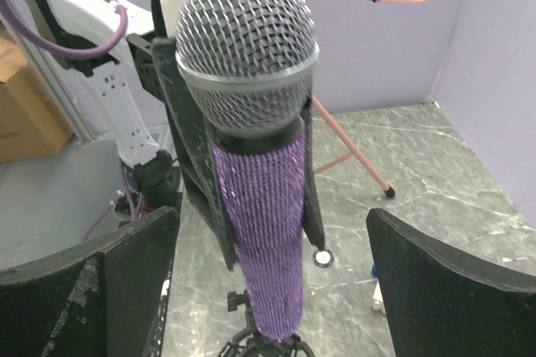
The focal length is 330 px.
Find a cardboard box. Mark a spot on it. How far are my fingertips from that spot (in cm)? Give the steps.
Where the fingertips would meet: pixel (270, 214), depth ≈ 14.9 cm
Cardboard box: pixel (12, 127), depth ≈ 80.3 cm
Forward = object depth − fingertip depth = 80.3 − 14.9 = 65.4 cm
Right of the fingertips ≈ -66.1 cm
Down from the fingertips ≈ -13.2 cm
Total distance = √(forward² + right² + down²) = √(65.4² + (-66.1)² + (-13.2)²) = 93.9 cm
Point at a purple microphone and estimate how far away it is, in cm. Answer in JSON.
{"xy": [247, 47], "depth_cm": 11.4}
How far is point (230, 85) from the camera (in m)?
0.12
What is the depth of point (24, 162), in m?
0.87
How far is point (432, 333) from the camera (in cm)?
8.4
